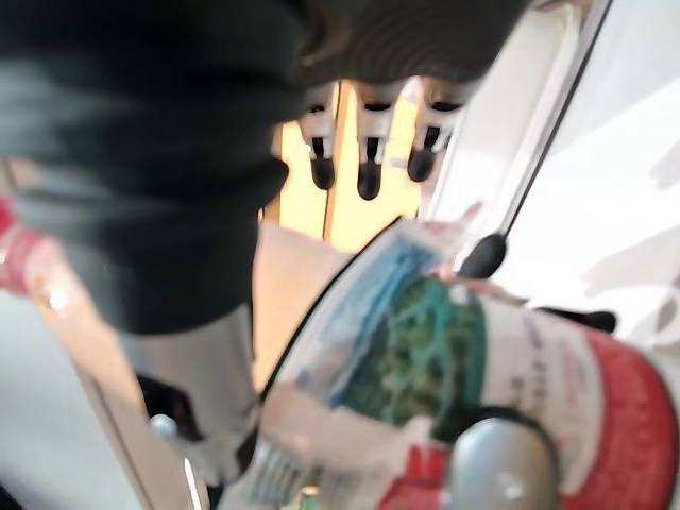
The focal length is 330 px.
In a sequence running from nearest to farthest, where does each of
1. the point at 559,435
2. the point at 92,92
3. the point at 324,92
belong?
the point at 92,92 < the point at 559,435 < the point at 324,92

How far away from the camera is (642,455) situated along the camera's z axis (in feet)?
0.199

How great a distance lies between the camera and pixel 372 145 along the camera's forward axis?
0.531ft

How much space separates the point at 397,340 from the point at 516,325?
2.6 centimetres

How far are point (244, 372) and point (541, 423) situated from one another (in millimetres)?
58

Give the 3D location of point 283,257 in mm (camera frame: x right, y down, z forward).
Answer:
(-14, -4, 110)

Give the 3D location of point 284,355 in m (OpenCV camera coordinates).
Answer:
(-0.009, 0.020, 0.078)

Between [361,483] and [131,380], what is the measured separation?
0.079 metres

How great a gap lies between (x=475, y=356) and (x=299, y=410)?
0.039 metres

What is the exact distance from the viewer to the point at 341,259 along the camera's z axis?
108 millimetres

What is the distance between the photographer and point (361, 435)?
0.069m

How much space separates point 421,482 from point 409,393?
0.64 inches

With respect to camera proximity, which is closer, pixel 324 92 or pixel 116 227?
pixel 116 227

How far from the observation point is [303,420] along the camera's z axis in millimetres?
72

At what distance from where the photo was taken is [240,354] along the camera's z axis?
0.068 metres

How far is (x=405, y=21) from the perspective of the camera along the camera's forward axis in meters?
0.062

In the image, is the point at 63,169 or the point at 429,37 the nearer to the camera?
the point at 63,169

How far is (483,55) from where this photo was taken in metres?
0.075

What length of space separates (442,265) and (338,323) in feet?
0.099

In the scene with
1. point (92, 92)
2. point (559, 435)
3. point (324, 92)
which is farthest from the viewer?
point (324, 92)

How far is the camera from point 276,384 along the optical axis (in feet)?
0.245

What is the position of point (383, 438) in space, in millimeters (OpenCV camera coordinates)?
(12, 34, 68)

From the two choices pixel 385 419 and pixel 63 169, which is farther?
pixel 385 419
